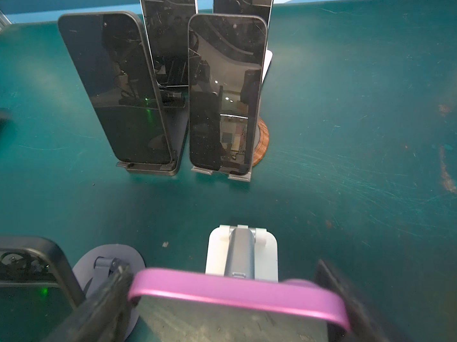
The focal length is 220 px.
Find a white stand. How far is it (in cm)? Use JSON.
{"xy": [266, 247], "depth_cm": 21.1}
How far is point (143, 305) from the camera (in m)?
0.07
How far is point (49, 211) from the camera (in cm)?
26.0
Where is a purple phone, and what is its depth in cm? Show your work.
Pixel: (210, 315)
Edge pixels: (138, 310), (349, 327)
Size in the image = √((349 − 138)² + (327 − 310)²) = 212 px
True size ≈ 6.5 cm
Distance from the camera = focal length × true size / size in the image = 220 × 6.5 / 212 = 6.7 cm
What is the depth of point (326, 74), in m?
0.33
